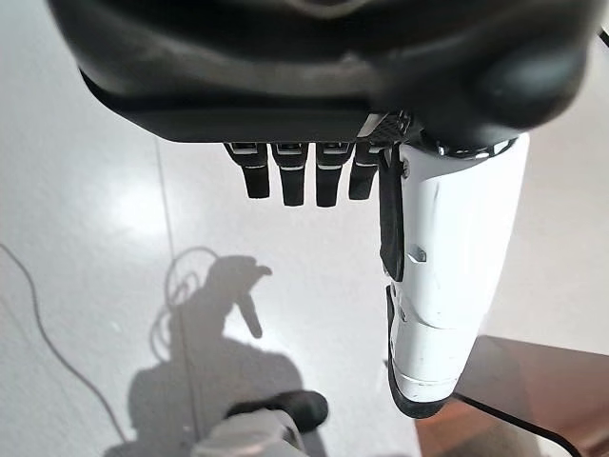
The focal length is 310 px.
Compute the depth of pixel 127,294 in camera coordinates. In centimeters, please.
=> Roughly 49.0 centimeters.
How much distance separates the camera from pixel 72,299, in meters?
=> I'd estimate 0.467 meters.
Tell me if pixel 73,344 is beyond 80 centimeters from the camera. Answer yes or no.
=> no
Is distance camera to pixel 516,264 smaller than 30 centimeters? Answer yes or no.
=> no
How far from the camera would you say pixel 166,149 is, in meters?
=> I'd estimate 0.588 meters.
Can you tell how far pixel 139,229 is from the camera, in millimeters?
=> Roughly 527 millimeters from the viewpoint.
